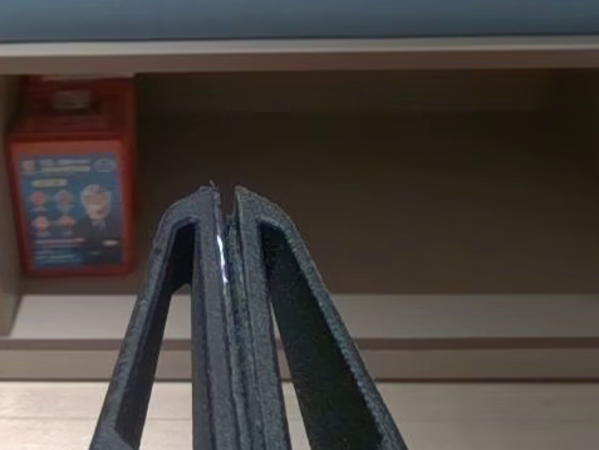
(1) So is the surface at (263, 166) further from the camera than 3000mm, would you say?
Solution: Nope.
(2) Estimate, in the real 3D scene, the distance from the surface at (334, 52) to the surface at (28, 311). Report lengths in mm. Just the number.
Solution: 467
(3) how much deeper in the frame is the surface at (536, 444) than the surface at (460, 40)
Report lengths in mm. Just the number.
Solution: 193
(4) What's the camera depth reading for the surface at (49, 199) in mm? Just the number.
Solution: 905
